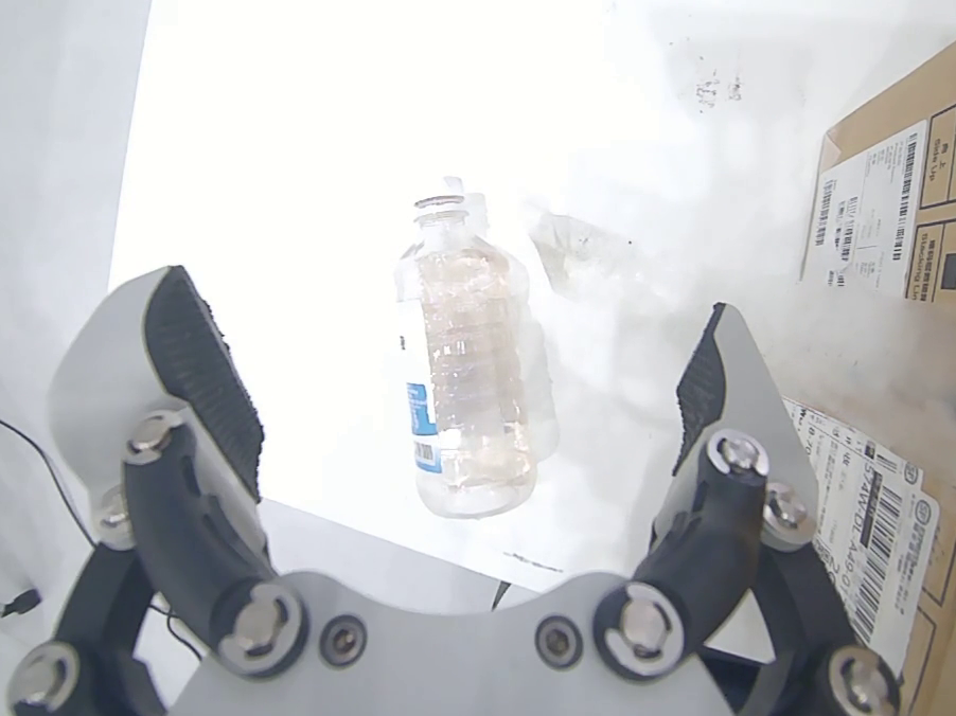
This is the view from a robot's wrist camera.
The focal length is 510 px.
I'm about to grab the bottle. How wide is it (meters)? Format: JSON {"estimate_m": 0.068}
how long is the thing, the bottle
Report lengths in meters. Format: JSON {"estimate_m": 0.196}
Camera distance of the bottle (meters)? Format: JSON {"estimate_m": 0.285}
